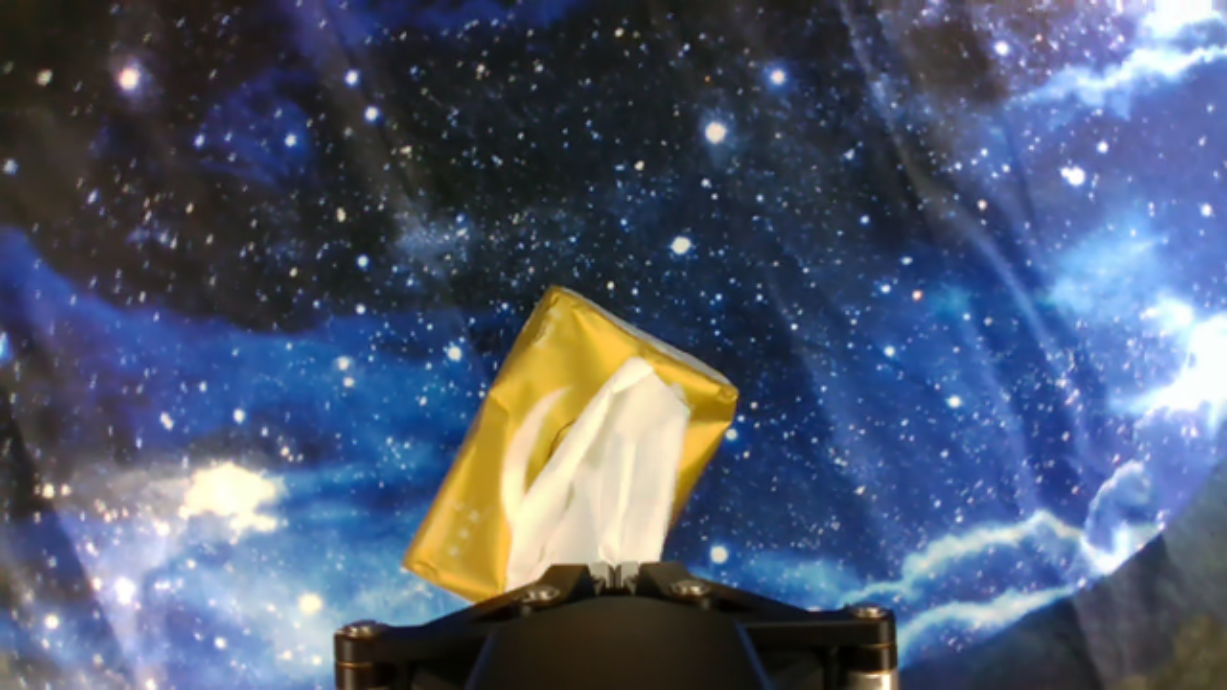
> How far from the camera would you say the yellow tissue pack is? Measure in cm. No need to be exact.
35 centimeters
